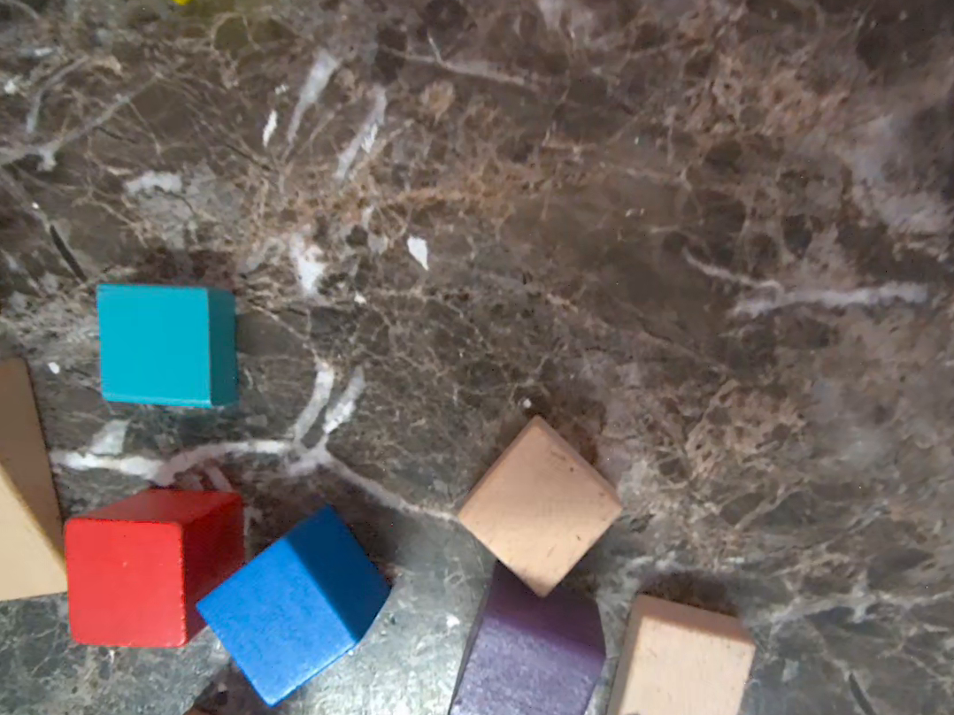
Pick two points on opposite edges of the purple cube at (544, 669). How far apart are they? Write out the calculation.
True span ≈ 3.1 cm
Opposite edges: (468, 643), (596, 688)
Span in the image = √((596 − 468)² + (688 − 643)²) = 136 px
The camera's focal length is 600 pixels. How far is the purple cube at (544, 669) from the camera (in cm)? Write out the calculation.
Distance from the camera = focal length × true span / span in the image = 600 × 3.1 / 136 = 13.7 cm
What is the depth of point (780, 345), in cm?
15.5
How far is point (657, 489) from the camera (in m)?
0.162
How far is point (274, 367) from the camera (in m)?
0.165
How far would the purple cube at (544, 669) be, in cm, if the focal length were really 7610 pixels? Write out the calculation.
Distance from the camera = focal length × true span / span in the image = 7610 × 3.1 / 136 = 173.5 cm
